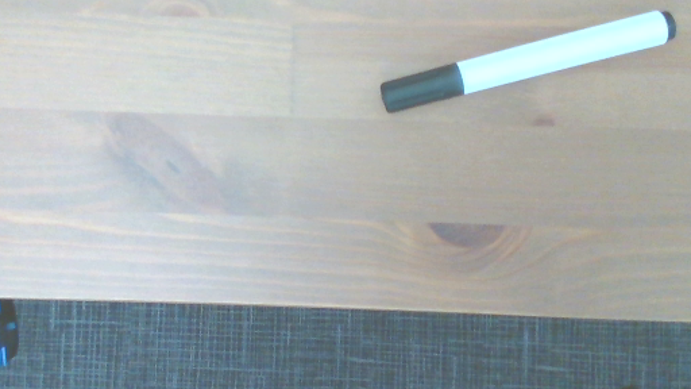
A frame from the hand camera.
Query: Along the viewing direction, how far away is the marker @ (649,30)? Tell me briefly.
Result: Relative to the camera, the marker @ (649,30) sits at a depth of 14.0 in.
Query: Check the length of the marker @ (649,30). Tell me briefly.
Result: Based on the photo, the length of the marker @ (649,30) is estimated at 5.1 in.
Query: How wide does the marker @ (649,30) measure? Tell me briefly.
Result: The breadth of the marker @ (649,30) is about 0.6 in.
